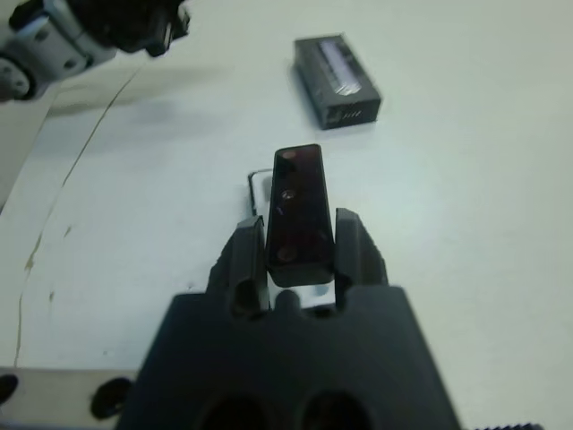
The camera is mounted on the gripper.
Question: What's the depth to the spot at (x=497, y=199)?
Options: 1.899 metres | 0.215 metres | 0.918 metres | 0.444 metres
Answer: 0.215 metres

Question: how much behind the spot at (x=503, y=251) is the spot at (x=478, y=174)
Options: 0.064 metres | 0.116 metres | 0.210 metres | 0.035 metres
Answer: 0.035 metres

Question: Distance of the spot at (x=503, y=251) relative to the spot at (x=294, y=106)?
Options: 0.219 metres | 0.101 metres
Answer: 0.219 metres

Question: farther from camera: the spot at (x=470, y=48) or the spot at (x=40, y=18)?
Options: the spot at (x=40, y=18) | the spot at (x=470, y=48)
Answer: the spot at (x=470, y=48)

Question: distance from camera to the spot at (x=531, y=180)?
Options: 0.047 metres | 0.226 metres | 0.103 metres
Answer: 0.226 metres

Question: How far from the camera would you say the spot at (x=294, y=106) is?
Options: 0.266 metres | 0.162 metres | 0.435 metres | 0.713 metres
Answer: 0.266 metres

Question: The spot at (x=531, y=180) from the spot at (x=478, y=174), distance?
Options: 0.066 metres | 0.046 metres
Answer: 0.046 metres

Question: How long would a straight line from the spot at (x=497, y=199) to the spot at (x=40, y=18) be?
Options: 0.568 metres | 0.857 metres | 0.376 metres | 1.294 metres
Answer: 0.376 metres

